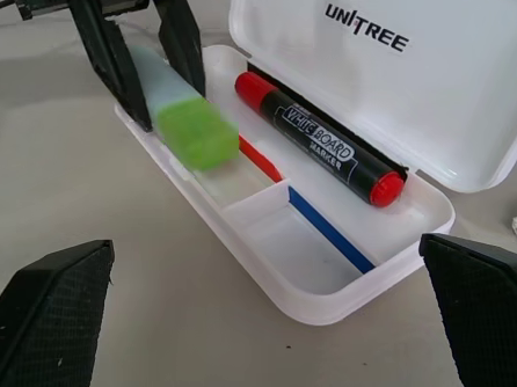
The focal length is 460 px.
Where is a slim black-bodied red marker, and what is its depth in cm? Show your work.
Position in the image: (366, 174)
Opposite edges: (306, 152), (327, 124)
Span in pixels = sqrt((327 - 306)^2 + (152 - 124)^2) = 35 px
Physical span ≈ 1.7 cm
Depth = focal length * physical span / span in pixels = 460 * 1.7 / 35 = 22.3 cm
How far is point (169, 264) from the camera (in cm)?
20.0
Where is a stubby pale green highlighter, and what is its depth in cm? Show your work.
Position in the image: (190, 126)
Opposite edges: (155, 126), (195, 90)
Span in pixels = sqrt((195 - 155)^2 + (126 - 90)^2) = 54 px
Physical span ≈ 2.7 cm
Depth = focal length * physical span / span in pixels = 460 * 2.7 / 54 = 23.0 cm
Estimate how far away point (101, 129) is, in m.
0.277
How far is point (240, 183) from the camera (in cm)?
23.1
